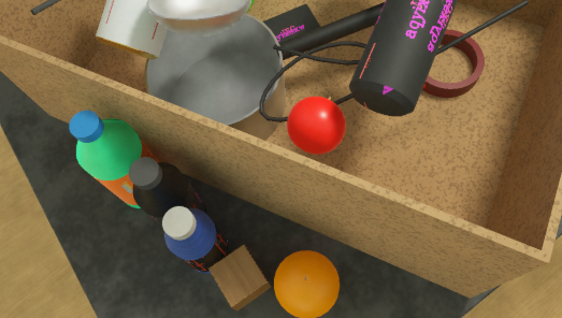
Guess how far the can near [130, 2] is from the lens. Answer in cm. 54.3 centimetres
i need the depth for the spot at [354, 232]
Answer in cm. 54.4 centimetres
Determine whether the jar near [406, 37] is positioned farther from the camera than the spot at [480, 18]. (Y/N) N
What's farther from the viewpoint: the bottle near [195, 237] or the spot at [485, 121]? the spot at [485, 121]
